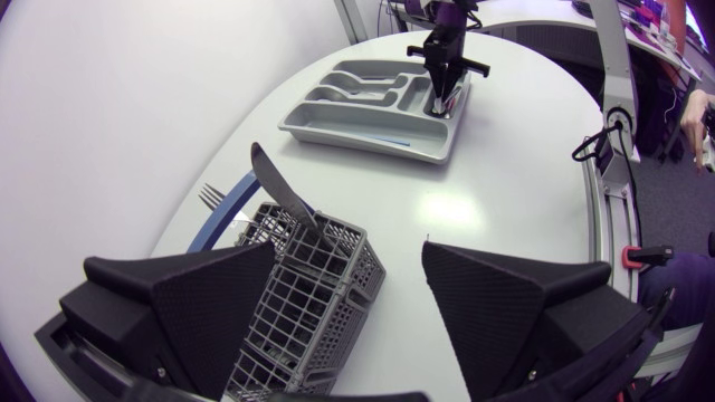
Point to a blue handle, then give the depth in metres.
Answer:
(221, 221), 0.170 metres

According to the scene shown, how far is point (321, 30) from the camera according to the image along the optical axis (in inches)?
39.10

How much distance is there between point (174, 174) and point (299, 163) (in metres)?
0.384

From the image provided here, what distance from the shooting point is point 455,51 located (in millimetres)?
363

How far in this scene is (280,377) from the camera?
16.9 centimetres

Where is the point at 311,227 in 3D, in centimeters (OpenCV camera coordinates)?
(-3.3, 4.1, 22.7)

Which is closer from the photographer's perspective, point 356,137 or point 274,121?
point 356,137

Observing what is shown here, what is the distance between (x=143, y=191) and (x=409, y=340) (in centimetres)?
67.5

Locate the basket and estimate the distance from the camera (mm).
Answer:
[302, 302], 222 mm

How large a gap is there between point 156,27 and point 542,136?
0.918 m

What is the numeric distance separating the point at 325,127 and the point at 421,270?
1.244 ft

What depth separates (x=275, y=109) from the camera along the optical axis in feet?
2.322

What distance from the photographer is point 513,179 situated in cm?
33.4

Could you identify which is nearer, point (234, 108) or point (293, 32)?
point (234, 108)

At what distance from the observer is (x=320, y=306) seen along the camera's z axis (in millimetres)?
210

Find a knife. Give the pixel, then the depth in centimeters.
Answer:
(282,188), 19.4 centimeters

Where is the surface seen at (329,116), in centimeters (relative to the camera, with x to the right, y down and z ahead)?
(-4.0, -14.5, 54.9)

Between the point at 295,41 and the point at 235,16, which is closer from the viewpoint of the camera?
the point at 235,16

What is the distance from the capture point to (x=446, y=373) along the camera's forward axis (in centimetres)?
21.6

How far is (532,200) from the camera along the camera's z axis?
0.991ft
